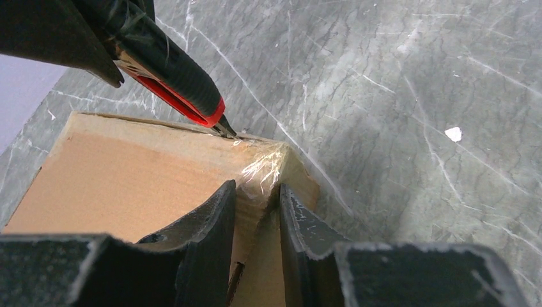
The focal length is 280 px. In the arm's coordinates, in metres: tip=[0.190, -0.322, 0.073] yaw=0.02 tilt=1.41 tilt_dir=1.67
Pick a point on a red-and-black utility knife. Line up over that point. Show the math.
Red-and-black utility knife: at (146, 54)
Where the gripper would land: (259, 187)
Error right in the image ≈ -0.007 m
Error up in the image ≈ 0.024 m
Image right, in the arm's axes = (cos(yaw), sin(yaw)) = (cos(0.02), sin(0.02)) = (1.000, 0.020)
Image up, in the arm's axes = (-sin(yaw), cos(yaw)) = (-0.020, 1.000)
Move = error right · image right + error up · image up = -0.007 · (1.000, 0.020) + 0.024 · (-0.020, 1.000) = (-0.007, 0.024) m
Target = tip + move = (0.190, -0.322) + (-0.007, 0.024) = (0.183, -0.298) m
Distance to move = √((-0.007)² + 0.024²) = 0.025 m
Lined up already (within 0.02 m)? 0.025 ≥ 0.02, so no
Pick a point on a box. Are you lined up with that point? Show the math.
Box: at (132, 169)
Where the gripper would land: (259, 187)
Error right in the image ≈ -0.101 m
Error up in the image ≈ 0.029 m
Image right, in the arm's axes = (cos(yaw), sin(yaw)) = (cos(0.02), sin(0.02)) = (1.000, 0.020)
Image up, in the arm's axes = (-sin(yaw), cos(yaw)) = (-0.020, 1.000)
Move = error right · image right + error up · image up = -0.101 · (1.000, 0.020) + 0.029 · (-0.020, 1.000) = (-0.102, 0.027) m
Target = tip + move = (0.190, -0.322) + (-0.102, 0.027) = (0.088, -0.295) m
Distance to move = √((-0.102)² + 0.027²) = 0.106 m
Lined up (within 0.02 m)? 0.106 ≥ 0.02, so no
